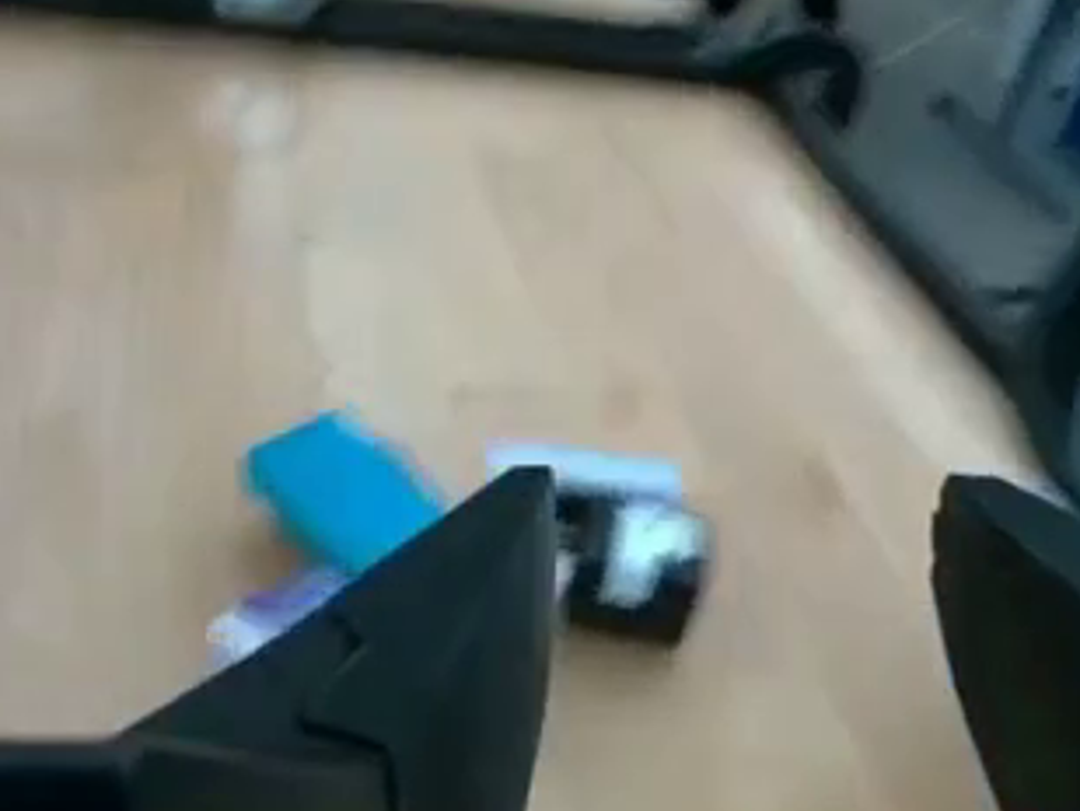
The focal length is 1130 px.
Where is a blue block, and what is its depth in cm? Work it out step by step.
Position in the image: (340, 487)
Opposite edges: (291, 536), (383, 445)
Apparent size = √((383 - 291)² + (536 - 445)²) = 129 px
Physical size ≈ 3.9 cm
Depth = focal length · physical size / apparent size = 1130 · 3.9 / 129 = 34.2 cm
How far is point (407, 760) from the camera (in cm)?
6.1
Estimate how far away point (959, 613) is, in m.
0.097
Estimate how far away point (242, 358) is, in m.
0.411
